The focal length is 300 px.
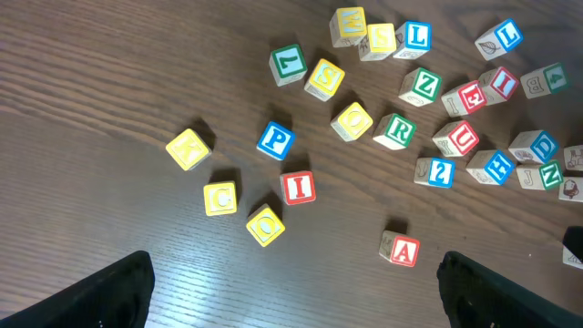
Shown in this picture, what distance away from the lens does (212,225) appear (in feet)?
1.04

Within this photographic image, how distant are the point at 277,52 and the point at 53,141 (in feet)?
0.79

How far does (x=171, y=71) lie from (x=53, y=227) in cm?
19.7

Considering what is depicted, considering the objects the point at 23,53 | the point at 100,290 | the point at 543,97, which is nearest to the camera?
the point at 100,290

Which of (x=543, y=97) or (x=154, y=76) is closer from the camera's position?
(x=154, y=76)

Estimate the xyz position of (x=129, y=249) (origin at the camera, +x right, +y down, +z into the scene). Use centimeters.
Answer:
(-16.9, 8.8, 30.4)

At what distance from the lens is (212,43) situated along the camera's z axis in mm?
317

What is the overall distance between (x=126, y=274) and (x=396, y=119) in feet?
0.96

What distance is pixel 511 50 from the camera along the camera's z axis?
14.69 inches

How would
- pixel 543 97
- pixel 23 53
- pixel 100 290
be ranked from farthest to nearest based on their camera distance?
pixel 543 97, pixel 23 53, pixel 100 290

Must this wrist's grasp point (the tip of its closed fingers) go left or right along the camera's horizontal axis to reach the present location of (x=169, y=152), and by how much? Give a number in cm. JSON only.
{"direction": "left", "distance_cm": 11.7}

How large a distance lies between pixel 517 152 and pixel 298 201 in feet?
0.93

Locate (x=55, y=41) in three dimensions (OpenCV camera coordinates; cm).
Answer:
(-23.9, -12.3, 29.4)

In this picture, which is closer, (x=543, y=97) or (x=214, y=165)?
(x=214, y=165)

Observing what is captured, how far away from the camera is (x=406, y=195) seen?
0.35m

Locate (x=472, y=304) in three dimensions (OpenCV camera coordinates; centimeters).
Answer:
(4.6, 3.6, 7.5)

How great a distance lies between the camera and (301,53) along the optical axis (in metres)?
0.33

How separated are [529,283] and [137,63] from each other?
539mm

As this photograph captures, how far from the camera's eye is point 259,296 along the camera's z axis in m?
0.32

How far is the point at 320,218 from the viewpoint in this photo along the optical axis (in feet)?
1.10

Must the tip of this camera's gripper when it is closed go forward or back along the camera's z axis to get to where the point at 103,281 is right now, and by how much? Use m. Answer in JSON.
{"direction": "back", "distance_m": 0.022}

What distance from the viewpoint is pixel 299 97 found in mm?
331

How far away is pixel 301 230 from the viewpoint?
33.2cm

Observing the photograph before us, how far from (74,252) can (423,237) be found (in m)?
0.38

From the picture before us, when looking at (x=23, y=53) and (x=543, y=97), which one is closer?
(x=23, y=53)

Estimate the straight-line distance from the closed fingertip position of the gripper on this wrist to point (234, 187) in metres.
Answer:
0.21

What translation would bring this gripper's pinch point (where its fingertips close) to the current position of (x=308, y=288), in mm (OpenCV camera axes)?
(18, 106, 238)
